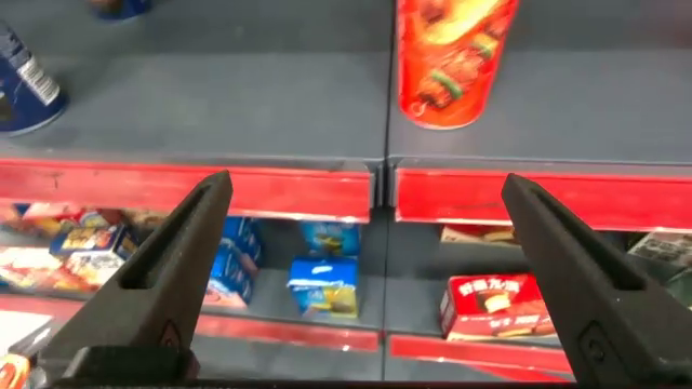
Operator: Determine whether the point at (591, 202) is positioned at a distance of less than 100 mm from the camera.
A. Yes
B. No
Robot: B
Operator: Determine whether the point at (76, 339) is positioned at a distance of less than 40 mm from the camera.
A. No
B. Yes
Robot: A
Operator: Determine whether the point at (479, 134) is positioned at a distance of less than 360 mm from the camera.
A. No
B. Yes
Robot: B
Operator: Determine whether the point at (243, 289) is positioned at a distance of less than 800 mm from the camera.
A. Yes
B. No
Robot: A
